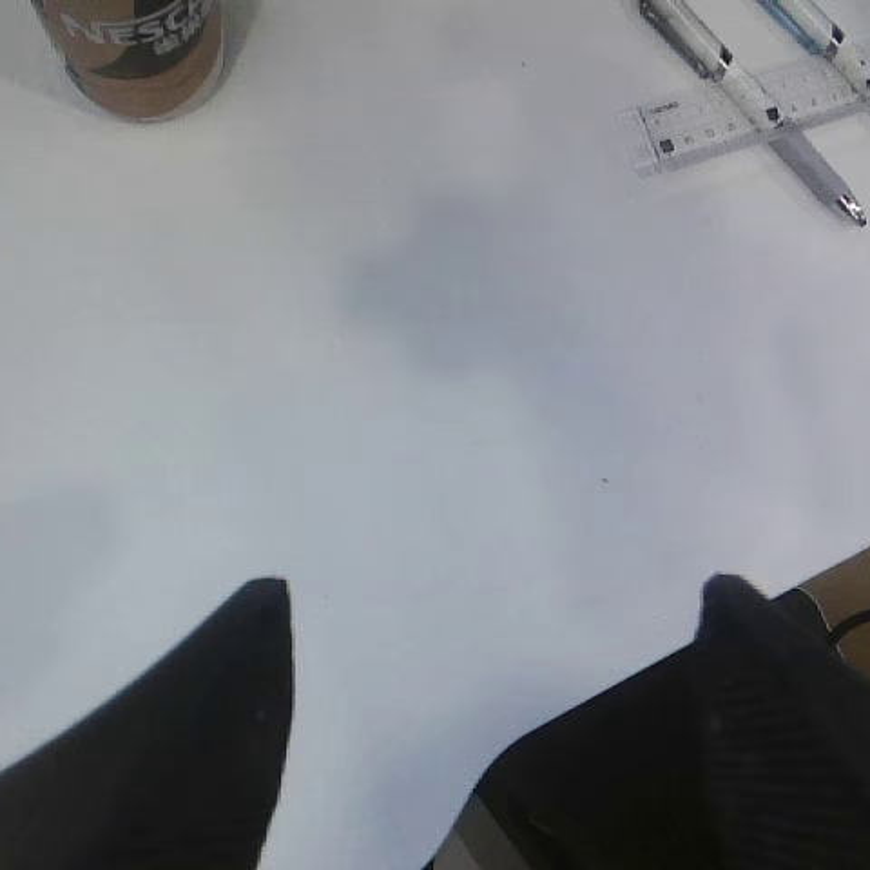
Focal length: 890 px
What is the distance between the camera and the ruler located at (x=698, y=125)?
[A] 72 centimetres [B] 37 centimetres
B
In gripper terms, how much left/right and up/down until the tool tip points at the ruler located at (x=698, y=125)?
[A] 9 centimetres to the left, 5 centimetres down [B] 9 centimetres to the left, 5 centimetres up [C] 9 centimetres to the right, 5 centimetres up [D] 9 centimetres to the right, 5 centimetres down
C
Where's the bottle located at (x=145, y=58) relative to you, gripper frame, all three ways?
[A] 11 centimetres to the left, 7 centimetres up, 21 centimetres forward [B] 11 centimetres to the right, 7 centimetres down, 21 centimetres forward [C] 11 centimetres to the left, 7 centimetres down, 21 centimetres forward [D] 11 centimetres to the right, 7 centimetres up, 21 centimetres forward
A
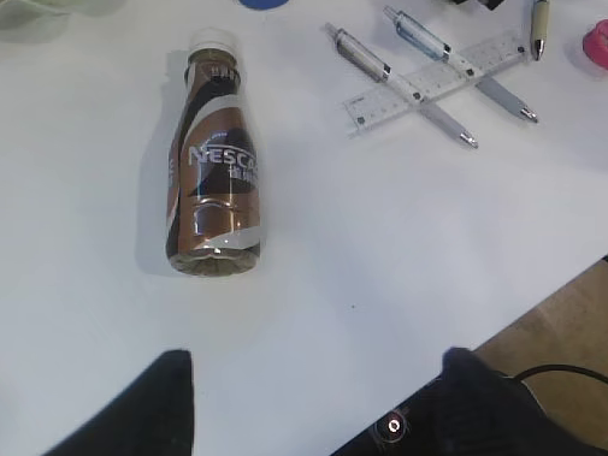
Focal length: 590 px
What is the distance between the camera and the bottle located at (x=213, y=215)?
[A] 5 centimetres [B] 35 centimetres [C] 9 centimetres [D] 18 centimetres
B
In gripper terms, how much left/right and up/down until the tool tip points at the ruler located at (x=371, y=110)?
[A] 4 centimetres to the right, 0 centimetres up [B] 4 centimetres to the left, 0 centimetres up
A
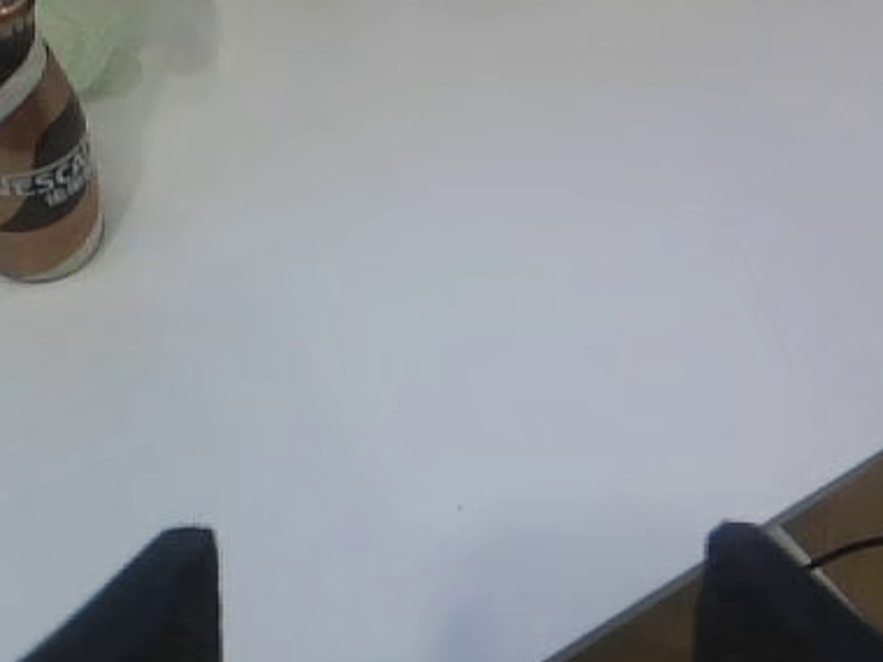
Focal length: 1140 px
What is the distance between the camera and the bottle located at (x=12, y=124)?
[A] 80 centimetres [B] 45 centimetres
B
